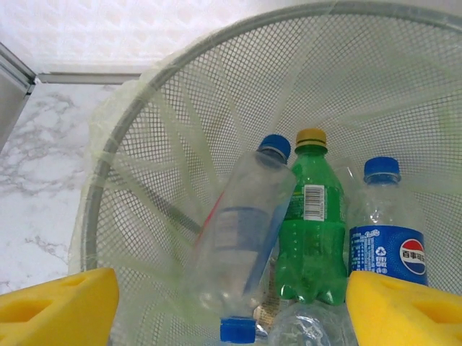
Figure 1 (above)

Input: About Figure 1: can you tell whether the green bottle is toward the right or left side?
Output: Right
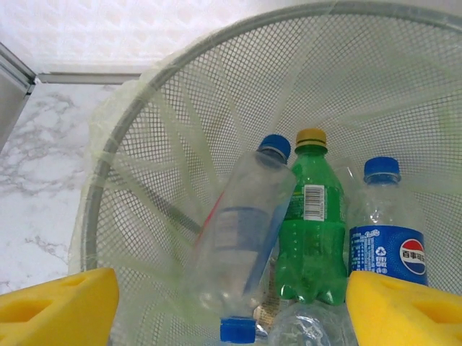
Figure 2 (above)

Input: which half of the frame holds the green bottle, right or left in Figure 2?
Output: Right
